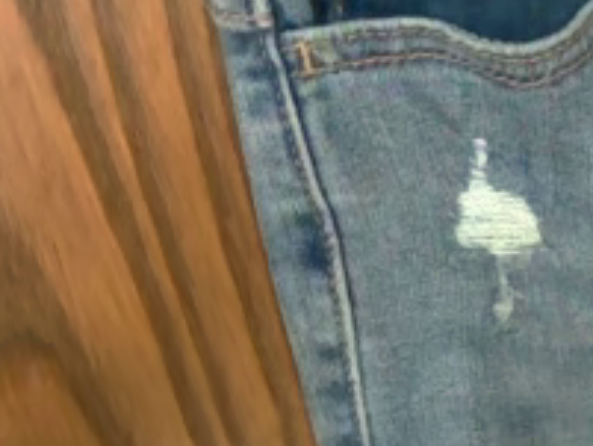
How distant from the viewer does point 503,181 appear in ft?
0.690

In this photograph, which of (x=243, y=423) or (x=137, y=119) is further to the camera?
(x=243, y=423)

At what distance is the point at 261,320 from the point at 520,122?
0.241 ft

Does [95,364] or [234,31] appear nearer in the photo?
[234,31]

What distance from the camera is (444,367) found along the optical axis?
22.4 cm

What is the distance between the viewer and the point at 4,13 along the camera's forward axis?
203 millimetres

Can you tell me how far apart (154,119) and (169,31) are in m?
0.019

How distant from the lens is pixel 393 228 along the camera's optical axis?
21.3cm

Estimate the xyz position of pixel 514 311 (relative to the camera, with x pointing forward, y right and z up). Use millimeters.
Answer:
(220, 51, -21)

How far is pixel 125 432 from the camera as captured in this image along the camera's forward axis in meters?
0.230

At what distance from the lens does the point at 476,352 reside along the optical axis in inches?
8.78

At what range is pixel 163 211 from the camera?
214mm

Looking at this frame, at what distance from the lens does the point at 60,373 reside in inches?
8.88

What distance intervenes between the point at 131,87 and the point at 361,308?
7.0 cm

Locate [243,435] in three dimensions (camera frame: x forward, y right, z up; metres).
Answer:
(0.230, -0.012, -0.050)

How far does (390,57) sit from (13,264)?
0.093m

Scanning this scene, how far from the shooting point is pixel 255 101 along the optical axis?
8.01 inches

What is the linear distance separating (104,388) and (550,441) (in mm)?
106

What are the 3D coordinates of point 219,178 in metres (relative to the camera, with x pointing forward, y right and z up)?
(0.212, -0.016, 0.010)
